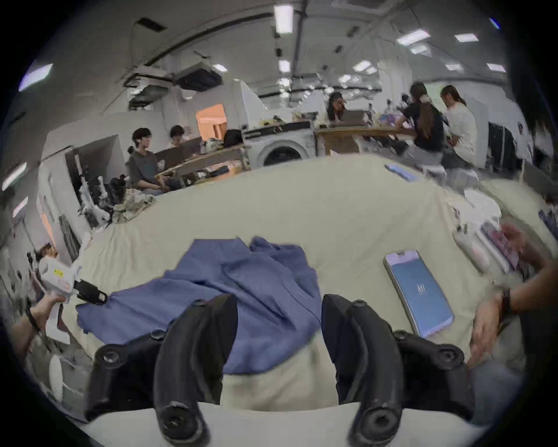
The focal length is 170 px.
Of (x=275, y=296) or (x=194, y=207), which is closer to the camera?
(x=275, y=296)

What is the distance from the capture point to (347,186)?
0.52 metres

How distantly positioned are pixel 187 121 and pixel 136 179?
204.58 inches

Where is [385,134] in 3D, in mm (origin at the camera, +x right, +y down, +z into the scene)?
(949, -799, 1133)

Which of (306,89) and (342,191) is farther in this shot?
(306,89)

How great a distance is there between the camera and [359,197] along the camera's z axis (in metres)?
0.44

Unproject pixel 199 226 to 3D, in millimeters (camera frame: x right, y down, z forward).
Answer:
(-245, 9, 469)

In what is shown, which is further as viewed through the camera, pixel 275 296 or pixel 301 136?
pixel 301 136

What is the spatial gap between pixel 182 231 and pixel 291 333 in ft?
1.48

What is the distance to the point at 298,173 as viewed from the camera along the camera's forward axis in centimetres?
74.2

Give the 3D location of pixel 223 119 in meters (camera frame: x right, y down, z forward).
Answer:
(-2.056, -3.874, 5.129)

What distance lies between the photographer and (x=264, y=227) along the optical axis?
397 millimetres

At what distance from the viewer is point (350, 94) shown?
5.44m

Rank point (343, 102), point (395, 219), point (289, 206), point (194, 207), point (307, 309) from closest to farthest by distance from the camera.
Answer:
point (307, 309)
point (395, 219)
point (289, 206)
point (194, 207)
point (343, 102)

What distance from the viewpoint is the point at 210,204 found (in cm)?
62.1

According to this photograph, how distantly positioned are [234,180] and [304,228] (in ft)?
2.18

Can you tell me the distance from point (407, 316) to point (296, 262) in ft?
0.62

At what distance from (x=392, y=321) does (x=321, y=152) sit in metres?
1.43

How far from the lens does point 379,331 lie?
0.06 meters

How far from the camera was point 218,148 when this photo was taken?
1.42 meters

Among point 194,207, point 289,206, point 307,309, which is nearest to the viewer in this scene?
point 307,309

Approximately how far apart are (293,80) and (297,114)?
700.4 centimetres

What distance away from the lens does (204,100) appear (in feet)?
15.00
